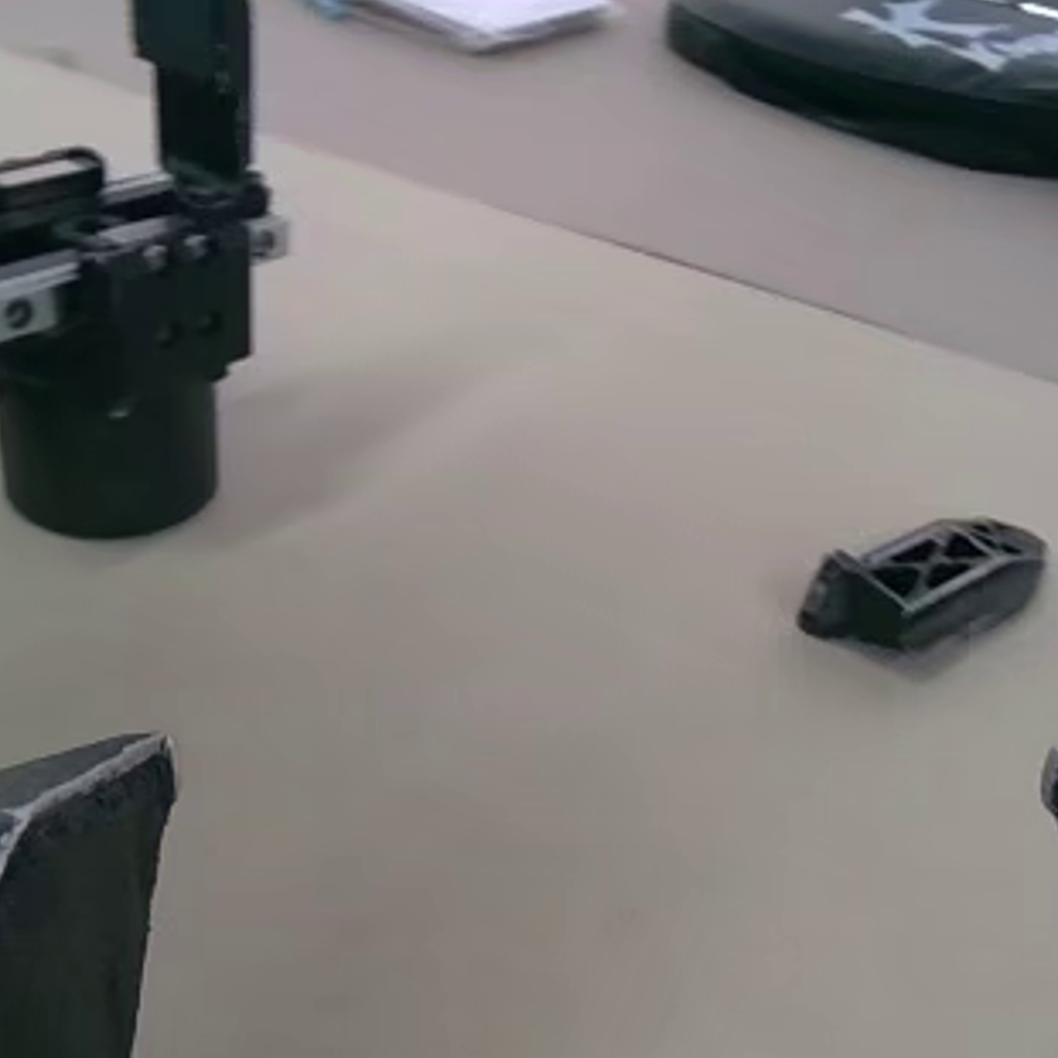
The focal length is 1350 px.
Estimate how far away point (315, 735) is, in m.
0.242
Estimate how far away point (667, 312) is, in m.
0.427
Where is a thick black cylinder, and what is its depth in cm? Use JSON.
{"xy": [90, 472], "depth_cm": 27.8}
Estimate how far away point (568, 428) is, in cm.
35.2
